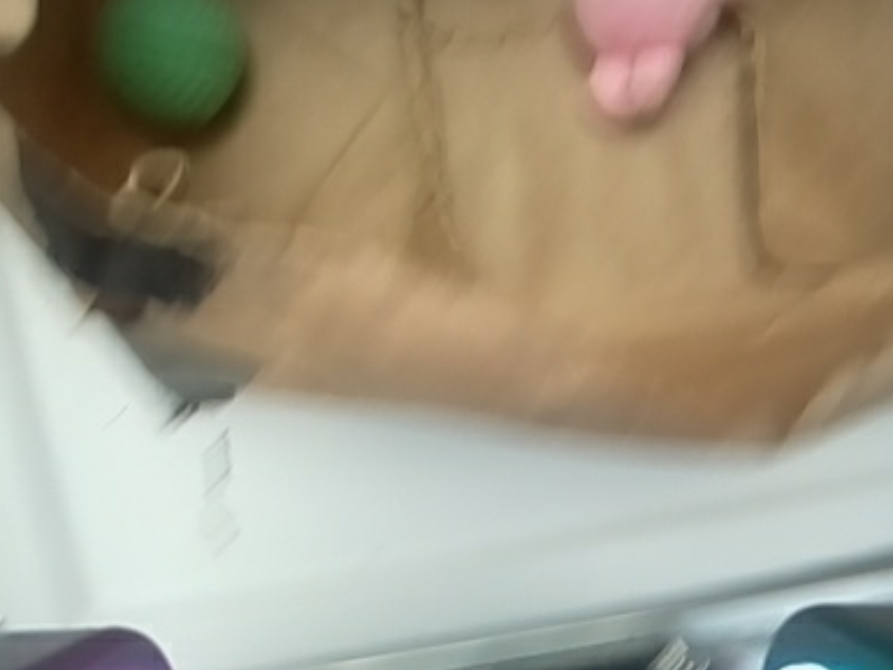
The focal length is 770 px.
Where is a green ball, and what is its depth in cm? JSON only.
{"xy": [170, 28], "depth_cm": 22.3}
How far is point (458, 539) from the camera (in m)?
0.24
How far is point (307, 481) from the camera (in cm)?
24.2
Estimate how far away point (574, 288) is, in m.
0.26
